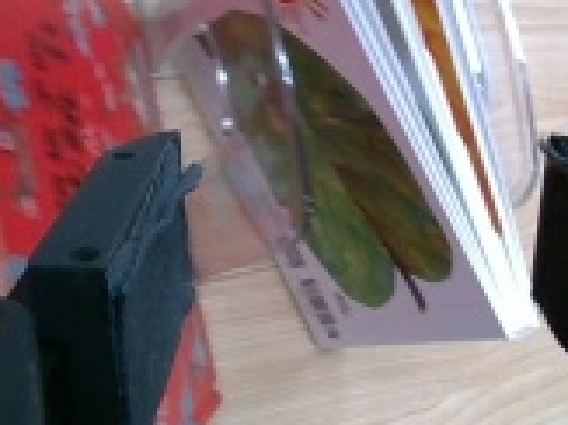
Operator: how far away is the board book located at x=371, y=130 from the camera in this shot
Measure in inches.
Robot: 10.5 inches or so.
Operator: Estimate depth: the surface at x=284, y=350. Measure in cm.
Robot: About 36.3 centimetres from the camera.
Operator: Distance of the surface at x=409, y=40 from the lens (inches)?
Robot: 10.2 inches, roughly.
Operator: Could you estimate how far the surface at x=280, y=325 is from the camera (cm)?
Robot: It's about 36.5 centimetres away.
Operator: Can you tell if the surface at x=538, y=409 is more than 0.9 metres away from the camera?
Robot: No
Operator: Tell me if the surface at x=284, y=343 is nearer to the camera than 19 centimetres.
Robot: No
